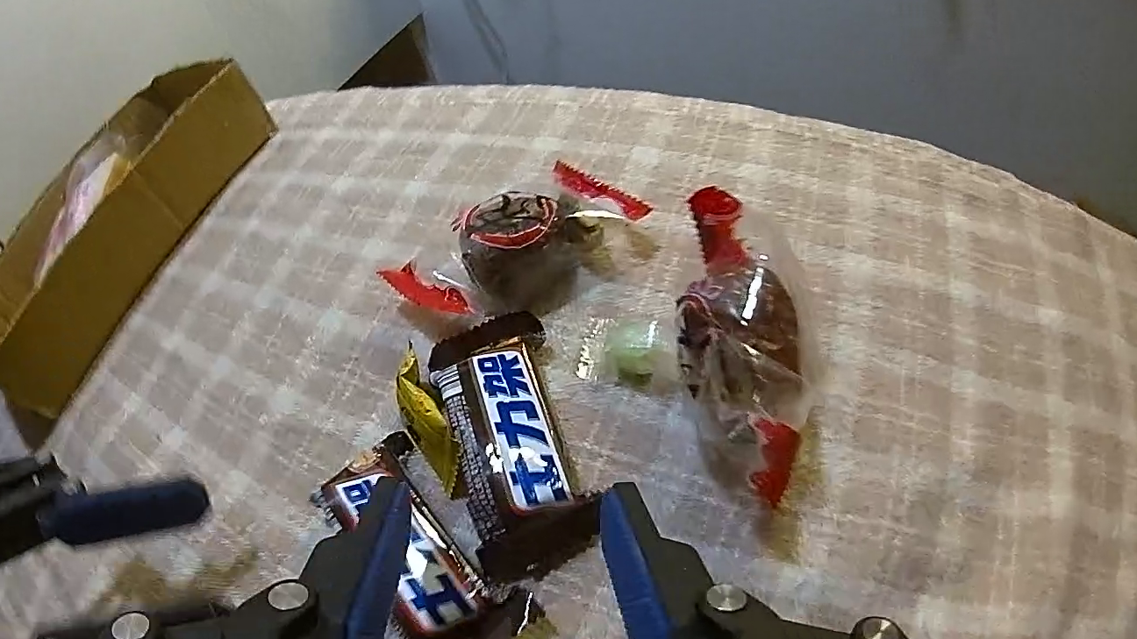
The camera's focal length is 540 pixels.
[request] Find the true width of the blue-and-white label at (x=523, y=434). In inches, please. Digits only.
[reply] 0.7
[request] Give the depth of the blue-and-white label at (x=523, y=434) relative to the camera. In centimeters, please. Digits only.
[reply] 14.9
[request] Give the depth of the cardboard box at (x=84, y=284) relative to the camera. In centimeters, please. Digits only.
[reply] 24.1
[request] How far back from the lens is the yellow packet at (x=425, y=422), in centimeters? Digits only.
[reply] 15.9
